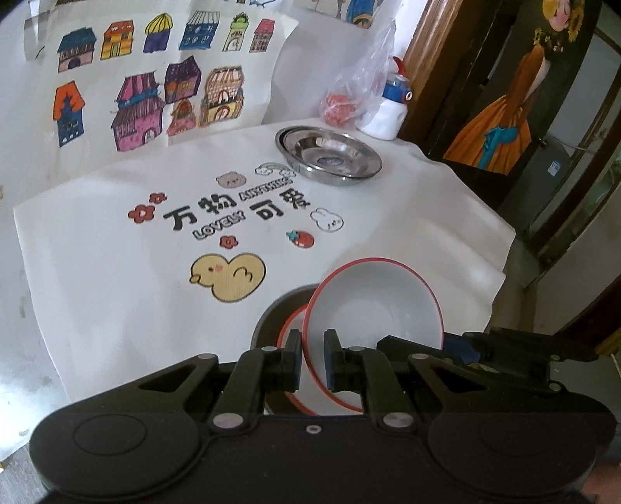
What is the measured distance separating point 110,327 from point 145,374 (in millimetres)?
52

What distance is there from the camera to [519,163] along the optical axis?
1146 mm

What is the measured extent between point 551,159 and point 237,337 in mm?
2038

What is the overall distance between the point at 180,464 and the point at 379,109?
2.134 feet

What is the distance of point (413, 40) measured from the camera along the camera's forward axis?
0.509m

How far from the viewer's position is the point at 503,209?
4.873 feet

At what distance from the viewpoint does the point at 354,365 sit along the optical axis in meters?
0.101

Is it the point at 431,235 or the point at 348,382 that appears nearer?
the point at 348,382

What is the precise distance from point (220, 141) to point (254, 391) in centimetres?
43.3

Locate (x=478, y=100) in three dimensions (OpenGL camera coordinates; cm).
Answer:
(56.0, 56.3, -74.3)

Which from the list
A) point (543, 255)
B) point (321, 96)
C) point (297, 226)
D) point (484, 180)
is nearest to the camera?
point (297, 226)

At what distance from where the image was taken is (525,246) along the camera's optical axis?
6.302 ft

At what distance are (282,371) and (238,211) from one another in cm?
26.0

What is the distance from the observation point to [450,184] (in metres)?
0.557

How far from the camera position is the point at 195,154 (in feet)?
1.227

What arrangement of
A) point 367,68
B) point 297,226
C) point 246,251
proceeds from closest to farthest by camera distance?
point 246,251 → point 297,226 → point 367,68

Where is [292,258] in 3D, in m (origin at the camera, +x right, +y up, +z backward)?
(-0.021, 0.009, -0.300)

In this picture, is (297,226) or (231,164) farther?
(231,164)

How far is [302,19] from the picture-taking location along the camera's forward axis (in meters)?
0.363

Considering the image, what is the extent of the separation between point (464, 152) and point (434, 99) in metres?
0.367

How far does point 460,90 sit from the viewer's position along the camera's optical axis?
69.2 cm

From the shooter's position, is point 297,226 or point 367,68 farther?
point 367,68

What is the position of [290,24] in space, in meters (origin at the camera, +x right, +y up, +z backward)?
(-0.036, 0.394, -0.345)
